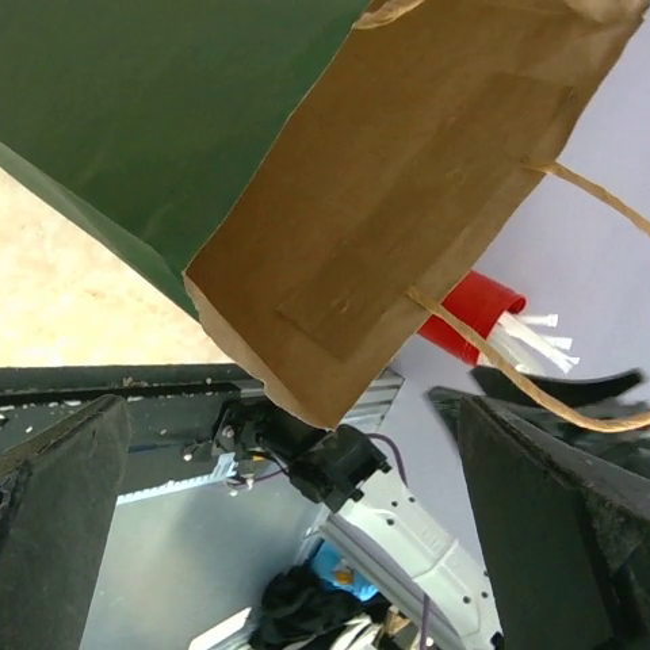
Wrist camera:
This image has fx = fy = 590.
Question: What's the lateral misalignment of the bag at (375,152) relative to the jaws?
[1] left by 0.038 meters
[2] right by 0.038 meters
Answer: 2

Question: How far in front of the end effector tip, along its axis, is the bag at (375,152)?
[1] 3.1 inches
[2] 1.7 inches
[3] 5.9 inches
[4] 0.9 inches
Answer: 3

